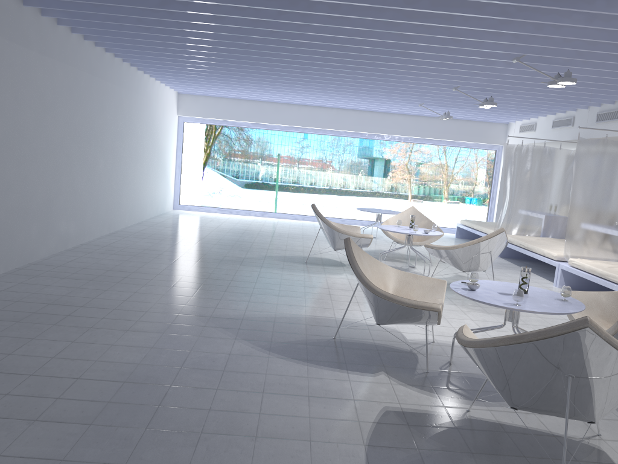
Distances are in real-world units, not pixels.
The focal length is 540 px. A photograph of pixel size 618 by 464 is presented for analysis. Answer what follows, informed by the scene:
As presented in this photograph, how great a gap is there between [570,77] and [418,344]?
3087 mm

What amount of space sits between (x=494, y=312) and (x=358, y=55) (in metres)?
3.15

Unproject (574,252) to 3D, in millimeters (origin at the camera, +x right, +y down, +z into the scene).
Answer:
(3276, 257, 6611)

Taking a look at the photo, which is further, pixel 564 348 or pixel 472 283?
pixel 472 283

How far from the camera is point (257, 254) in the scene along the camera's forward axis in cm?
713

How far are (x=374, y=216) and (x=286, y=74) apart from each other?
626 cm

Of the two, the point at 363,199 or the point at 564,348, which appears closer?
the point at 564,348

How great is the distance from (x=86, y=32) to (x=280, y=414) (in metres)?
5.09

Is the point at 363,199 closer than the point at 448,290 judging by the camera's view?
No

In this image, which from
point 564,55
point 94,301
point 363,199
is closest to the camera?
point 94,301

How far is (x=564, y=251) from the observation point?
21.7 ft

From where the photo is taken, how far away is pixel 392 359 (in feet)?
11.9

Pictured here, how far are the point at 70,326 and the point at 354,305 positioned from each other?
2409mm

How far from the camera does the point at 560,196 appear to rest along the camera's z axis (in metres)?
8.82

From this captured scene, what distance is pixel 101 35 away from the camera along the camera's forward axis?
5966 millimetres

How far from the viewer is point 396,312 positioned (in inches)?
135

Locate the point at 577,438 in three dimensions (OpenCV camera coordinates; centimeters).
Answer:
(136, 105, 271)

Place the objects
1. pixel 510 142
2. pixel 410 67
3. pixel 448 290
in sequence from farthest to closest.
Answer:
pixel 510 142 → pixel 410 67 → pixel 448 290

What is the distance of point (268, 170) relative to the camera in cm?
1320

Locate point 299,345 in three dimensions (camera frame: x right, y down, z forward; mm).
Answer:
(-65, 788, 3728)

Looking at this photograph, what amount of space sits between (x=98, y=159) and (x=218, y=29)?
2.80m

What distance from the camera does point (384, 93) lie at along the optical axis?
8838mm

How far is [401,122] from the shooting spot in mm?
11349
